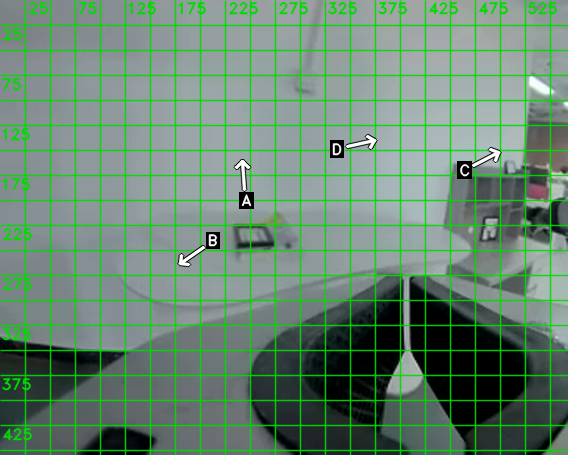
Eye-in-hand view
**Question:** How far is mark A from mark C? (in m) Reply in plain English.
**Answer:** Mark C lies at a distance from mark A of about 1.761 metres.

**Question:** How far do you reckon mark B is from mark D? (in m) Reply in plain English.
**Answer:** As the crow flies, mark B to mark D is 0.967 metres.

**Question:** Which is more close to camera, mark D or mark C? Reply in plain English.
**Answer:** In this photo, of mark D and mark C, the one closer to the camera is mark D.

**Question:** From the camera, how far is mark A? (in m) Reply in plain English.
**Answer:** Relative to the camera, mark A sits at a depth of 1.112 metres.

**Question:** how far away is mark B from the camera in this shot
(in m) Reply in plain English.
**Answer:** Along the camera's viewing axis, mark B is 0.785 metres out.

